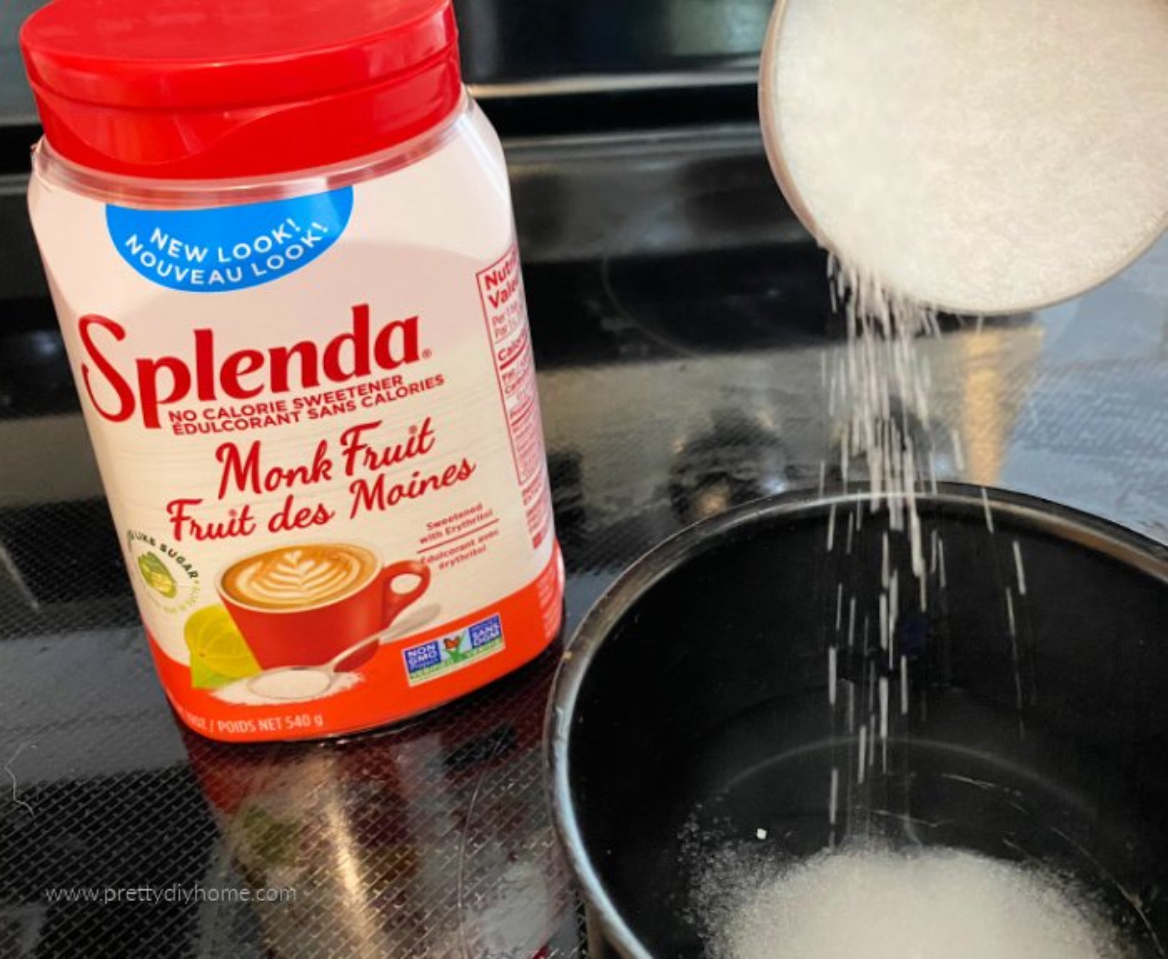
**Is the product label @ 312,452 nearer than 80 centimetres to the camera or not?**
yes

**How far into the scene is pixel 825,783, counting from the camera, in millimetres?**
~577 millimetres

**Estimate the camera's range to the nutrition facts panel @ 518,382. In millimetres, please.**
~533 millimetres

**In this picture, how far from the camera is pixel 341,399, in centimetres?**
~50.0 centimetres

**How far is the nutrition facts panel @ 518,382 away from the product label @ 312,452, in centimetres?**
~6.3 centimetres

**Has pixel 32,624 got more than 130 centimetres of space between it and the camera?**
no

